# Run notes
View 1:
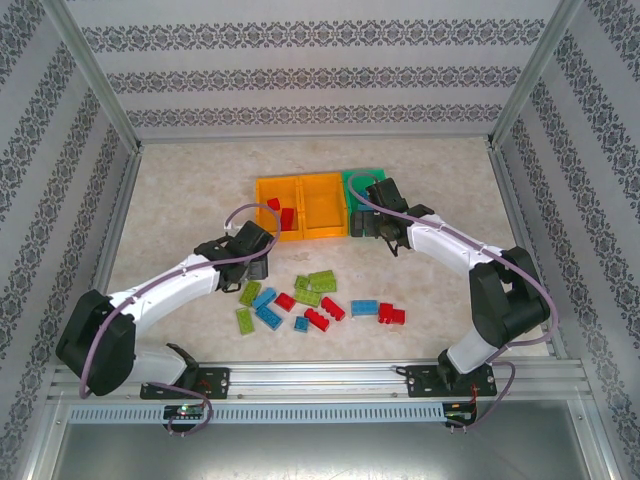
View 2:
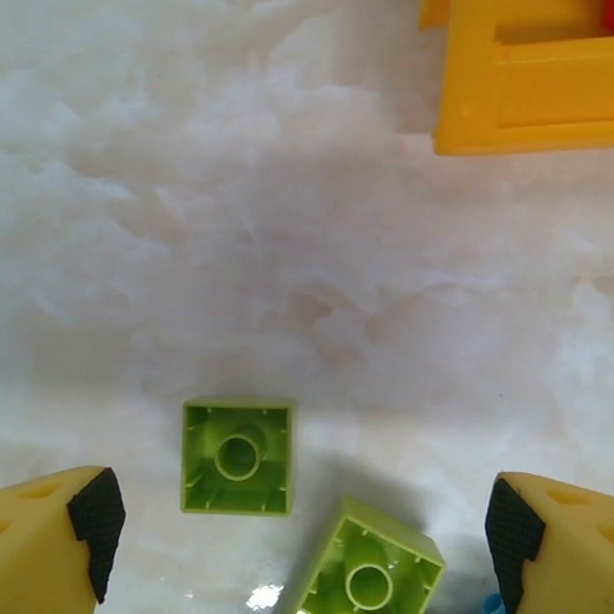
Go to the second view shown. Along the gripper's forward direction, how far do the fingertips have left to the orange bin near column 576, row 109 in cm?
7.7

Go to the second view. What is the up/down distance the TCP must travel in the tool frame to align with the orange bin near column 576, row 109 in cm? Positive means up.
+6.2

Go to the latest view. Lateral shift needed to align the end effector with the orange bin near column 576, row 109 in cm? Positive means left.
-7.4

